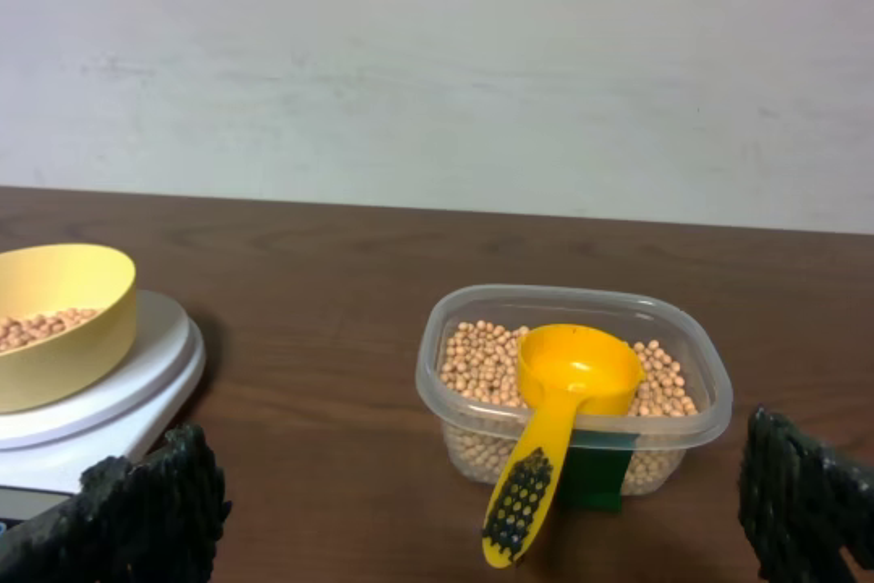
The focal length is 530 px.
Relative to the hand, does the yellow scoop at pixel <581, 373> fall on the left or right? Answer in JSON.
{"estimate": "right"}
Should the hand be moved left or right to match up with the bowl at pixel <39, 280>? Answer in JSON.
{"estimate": "left"}
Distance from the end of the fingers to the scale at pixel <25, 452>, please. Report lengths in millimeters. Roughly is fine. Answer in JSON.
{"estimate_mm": 294}
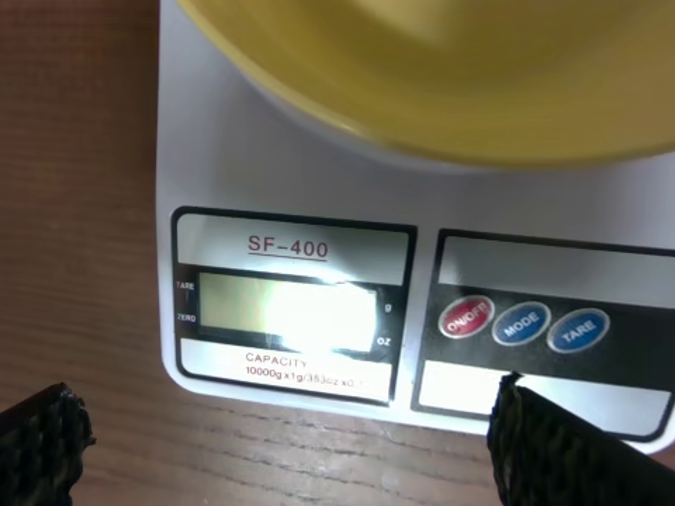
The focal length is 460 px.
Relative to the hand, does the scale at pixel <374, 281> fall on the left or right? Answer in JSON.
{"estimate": "right"}
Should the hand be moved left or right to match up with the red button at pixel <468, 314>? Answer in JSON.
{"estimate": "right"}
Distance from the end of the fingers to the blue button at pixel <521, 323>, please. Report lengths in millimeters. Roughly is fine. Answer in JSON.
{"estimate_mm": 71}
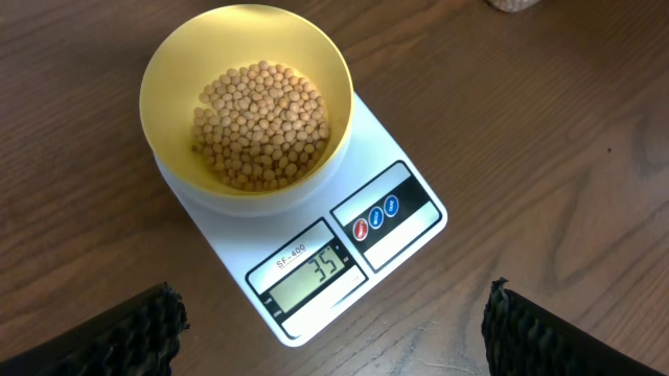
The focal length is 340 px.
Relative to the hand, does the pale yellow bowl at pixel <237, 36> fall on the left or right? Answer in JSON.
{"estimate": "left"}
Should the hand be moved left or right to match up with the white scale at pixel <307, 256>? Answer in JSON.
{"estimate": "left"}
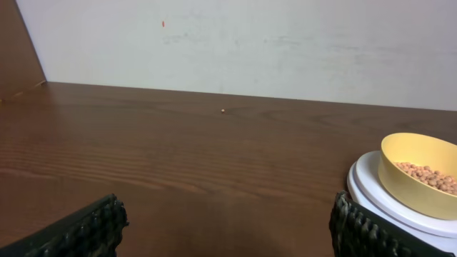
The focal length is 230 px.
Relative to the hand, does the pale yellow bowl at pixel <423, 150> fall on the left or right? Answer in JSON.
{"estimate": "right"}
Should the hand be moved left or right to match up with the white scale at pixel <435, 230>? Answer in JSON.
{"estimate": "right"}
